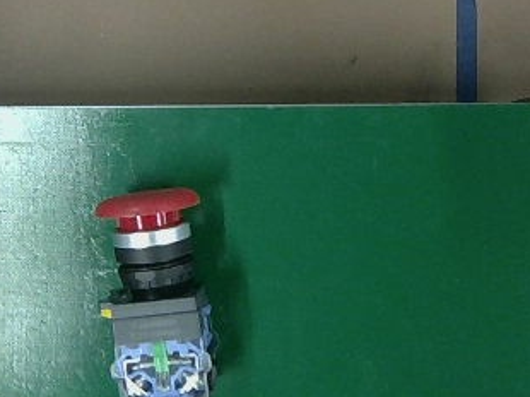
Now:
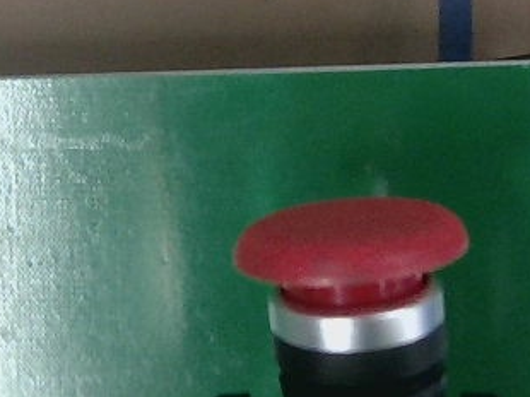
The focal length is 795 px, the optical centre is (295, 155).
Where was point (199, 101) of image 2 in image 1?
[324, 118]
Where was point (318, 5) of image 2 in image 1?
[381, 70]
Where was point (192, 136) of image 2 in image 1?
[320, 137]
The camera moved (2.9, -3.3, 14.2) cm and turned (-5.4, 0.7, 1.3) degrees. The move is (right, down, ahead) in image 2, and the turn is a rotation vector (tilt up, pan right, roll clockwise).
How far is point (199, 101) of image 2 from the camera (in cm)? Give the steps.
Same point in image 1: (324, 118)
Lens distortion: small
With the camera's turn undone = (324, 118) rotated by (5.4, -0.7, -1.3) degrees = (313, 42)
Shift in x = 313 - 199 = 114 px
Pixels from centre = 313 - 295 = 18 px
Depth = (focal length · move right - pixels from centre · move ahead) / shift = (795 · 2.9 - 18 · 14.2) / 114 = (2305.5 - 255.6) / 114 = 2049.9 / 114 = 18.0 cm
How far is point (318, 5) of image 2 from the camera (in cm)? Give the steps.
Same point in image 1: (381, 70)
Lens distortion: small
With the camera's turn undone = (381, 70) rotated by (5.4, -0.7, -1.3) degrees = (370, -8)
Shift in x = 370 - 318 = 52 px
Pixels from centre = 370 - 295 = 75 px
Depth = (focal length · move right - pixels from centre · move ahead) / shift = (795 · 2.9 - 75 · 14.2) / 52 = (2305.5 - 1065) / 52 = 1240.5 / 52 = 23.9 cm
